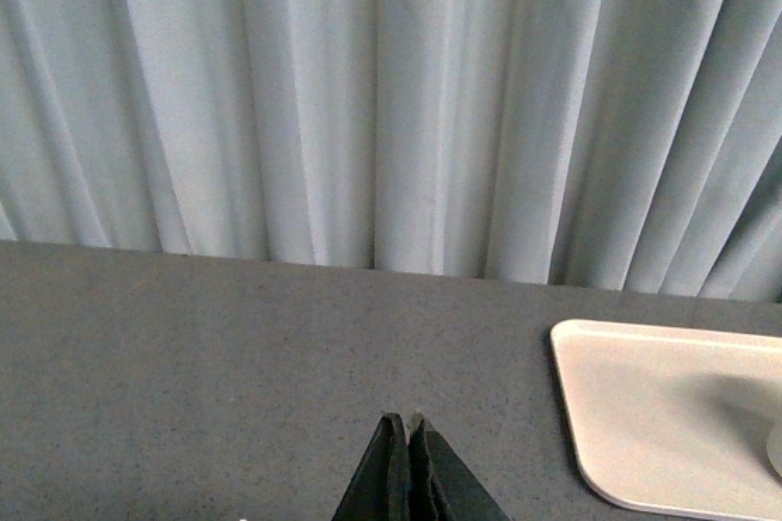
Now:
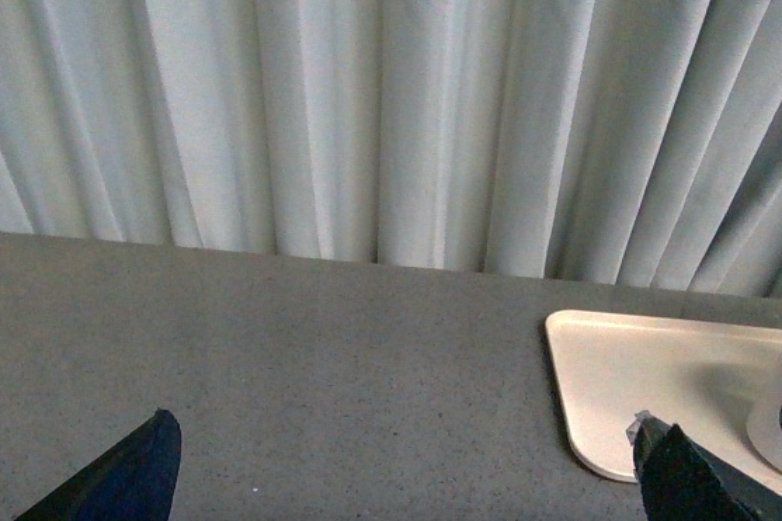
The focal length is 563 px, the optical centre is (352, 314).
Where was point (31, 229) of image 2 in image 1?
[14, 236]
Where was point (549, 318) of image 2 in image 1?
[555, 328]
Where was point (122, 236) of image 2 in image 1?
[109, 242]
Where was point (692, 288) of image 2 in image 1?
[703, 293]
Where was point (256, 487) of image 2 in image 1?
[244, 520]
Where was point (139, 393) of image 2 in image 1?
[121, 415]
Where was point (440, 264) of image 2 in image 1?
[439, 270]
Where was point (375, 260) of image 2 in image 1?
[372, 266]
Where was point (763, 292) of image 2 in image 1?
[777, 296]
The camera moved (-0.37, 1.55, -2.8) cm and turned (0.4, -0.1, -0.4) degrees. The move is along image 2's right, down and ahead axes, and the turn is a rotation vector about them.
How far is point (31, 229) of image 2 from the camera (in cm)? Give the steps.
Match in image 1: (14, 236)
Lens distortion: small
Corrected for the turn = (14, 236) rotated by (-0.4, 0.1, 0.4) degrees = (16, 238)
Shift in x = 16 − 31 = -15 px
Pixels from centre = 16 − 352 = -336 px
Depth = (focal length × move right − pixels from centre × move ahead) ÷ shift = (563 × (-0.37) − (-336) × (-2.8)) ÷ (-15) = (-208.31 − 940.8) ÷ (-15) = -1149.11 ÷ (-15) = 76.6 cm
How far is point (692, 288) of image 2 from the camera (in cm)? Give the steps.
Match in image 1: (703, 293)
Lens distortion: small
Corrected for the turn = (703, 293) rotated by (-0.4, 0.1, 0.4) degrees = (704, 299)
Shift in x = 704 − 692 = 12 px
Pixels from centre = 704 − 352 = 352 px
Depth = (focal length × move right − pixels from centre × move ahead) ÷ shift = (563 × (-0.37) − 352 × (-2.8)) ÷ 12 = (-208.31 − (-985.6)) ÷ 12 = 777.29 ÷ 12 = 64.8 cm
